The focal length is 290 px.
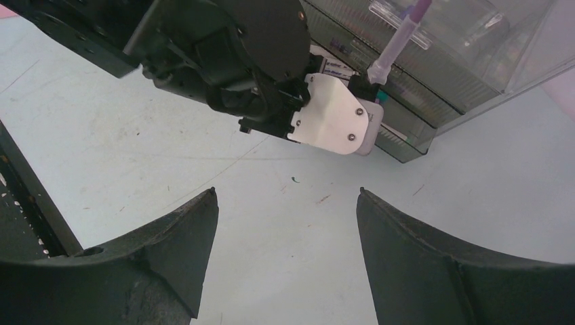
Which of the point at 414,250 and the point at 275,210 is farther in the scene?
the point at 275,210

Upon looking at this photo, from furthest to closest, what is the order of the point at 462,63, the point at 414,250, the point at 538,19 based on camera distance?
1. the point at 538,19
2. the point at 462,63
3. the point at 414,250

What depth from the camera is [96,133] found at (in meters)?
0.367

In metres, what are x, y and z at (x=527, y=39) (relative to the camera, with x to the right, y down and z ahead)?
(0.241, -0.125, 0.294)

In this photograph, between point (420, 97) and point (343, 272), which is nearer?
point (420, 97)

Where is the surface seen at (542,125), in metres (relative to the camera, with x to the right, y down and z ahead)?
(0.419, -0.062, 0.480)

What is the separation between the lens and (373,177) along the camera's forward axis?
0.409m

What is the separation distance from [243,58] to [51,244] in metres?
0.337

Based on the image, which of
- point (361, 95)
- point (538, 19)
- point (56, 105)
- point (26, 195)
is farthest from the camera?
point (56, 105)

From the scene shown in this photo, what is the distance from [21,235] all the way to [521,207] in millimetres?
659

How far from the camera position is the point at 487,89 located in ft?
0.939

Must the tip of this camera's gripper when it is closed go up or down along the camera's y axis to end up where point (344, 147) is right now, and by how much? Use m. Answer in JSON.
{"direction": "up", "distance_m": 0.029}

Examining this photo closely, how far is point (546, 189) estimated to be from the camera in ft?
1.476

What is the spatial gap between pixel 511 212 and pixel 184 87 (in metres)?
0.479

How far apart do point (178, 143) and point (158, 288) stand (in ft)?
1.063

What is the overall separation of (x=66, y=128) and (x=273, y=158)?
0.263 meters

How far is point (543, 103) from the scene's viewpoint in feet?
1.613

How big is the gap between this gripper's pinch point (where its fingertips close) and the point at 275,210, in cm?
23.3

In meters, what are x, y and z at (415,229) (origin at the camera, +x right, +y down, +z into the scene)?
(0.040, 0.021, 0.093)

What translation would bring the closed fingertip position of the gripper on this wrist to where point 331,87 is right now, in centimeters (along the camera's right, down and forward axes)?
(3.3, -7.4, 7.2)

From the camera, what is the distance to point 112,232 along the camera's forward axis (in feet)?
1.121

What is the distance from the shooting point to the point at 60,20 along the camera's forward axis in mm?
151

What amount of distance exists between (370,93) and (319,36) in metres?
0.189

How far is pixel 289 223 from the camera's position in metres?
0.376

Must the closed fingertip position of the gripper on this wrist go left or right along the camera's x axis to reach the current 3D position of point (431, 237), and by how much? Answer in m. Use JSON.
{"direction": "right", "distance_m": 0.043}

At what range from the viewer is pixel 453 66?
0.289 m

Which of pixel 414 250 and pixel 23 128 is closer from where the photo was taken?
pixel 414 250
